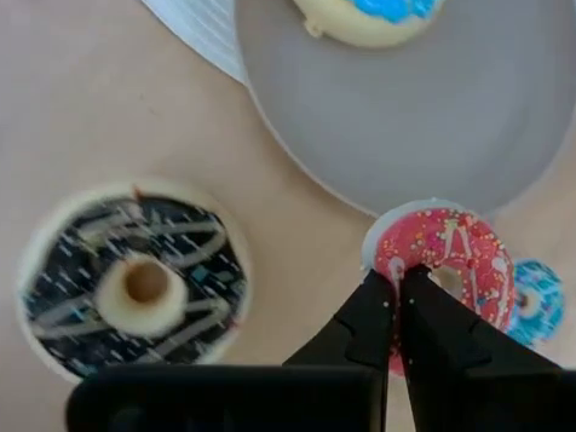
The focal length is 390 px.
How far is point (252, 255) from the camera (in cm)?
18.4
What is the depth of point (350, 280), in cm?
19.9
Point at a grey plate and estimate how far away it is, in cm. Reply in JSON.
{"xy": [430, 117], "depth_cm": 20.8}
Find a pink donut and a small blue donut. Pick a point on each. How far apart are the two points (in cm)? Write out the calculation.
Pink donut: at (430, 232), depth ~ 10.2 cm
Small blue donut: at (537, 312), depth ~ 21.4 cm
Offset across the image ~ 9.7 cm
Depth offset = 21.4 - 10.2 = 11.2 cm
Distance = sqrt(offset across the image**2 + depth offset**2) = sqrt(9.7**2 + 11.2**2) = 14.8 cm
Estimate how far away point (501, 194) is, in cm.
20.6
